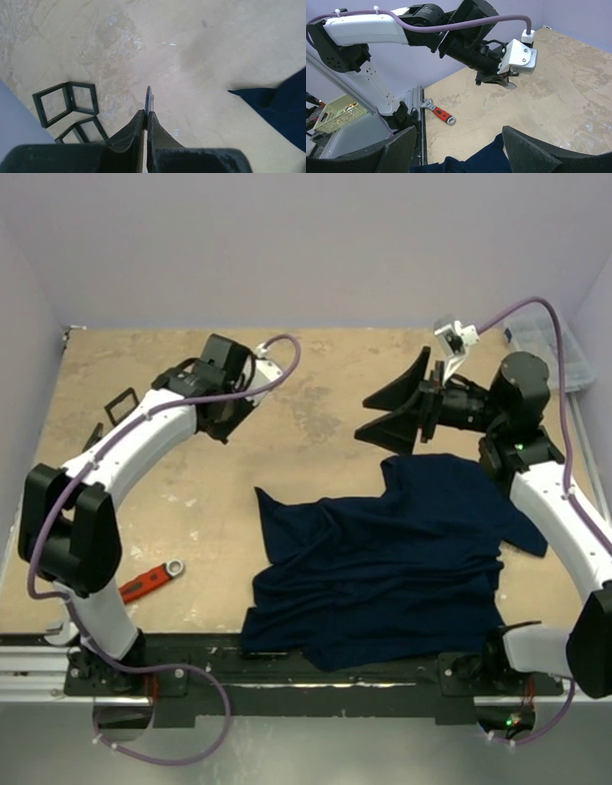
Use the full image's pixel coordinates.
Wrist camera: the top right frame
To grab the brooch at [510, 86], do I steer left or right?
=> From what I can see, right.
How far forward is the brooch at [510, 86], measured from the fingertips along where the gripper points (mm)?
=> About 245 millimeters, forward only.
